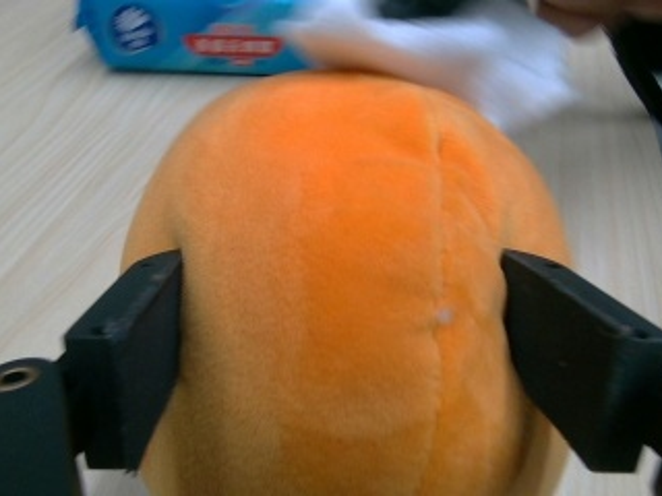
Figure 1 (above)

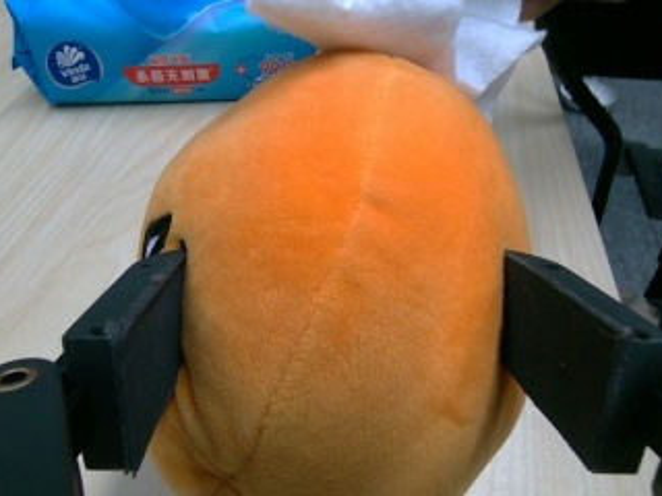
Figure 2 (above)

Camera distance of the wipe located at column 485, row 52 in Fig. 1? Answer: Around 123mm.
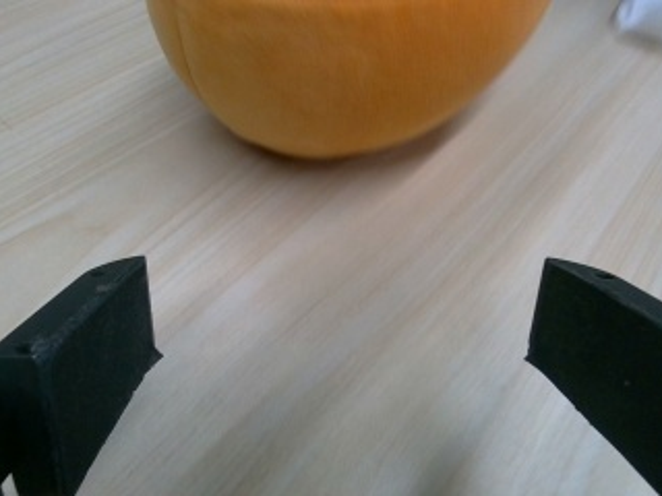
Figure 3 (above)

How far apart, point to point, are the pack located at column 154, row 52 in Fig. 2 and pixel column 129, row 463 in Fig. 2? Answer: About 269mm apart.
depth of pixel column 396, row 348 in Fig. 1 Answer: About 75mm from the camera.
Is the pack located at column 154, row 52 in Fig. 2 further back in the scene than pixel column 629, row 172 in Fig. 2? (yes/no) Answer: no
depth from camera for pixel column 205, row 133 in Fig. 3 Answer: Somewhere near 189mm.
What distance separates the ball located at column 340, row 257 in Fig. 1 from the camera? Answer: That's 78mm.
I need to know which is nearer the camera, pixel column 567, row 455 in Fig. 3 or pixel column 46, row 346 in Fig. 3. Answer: Looks like pixel column 46, row 346 in Fig. 3.
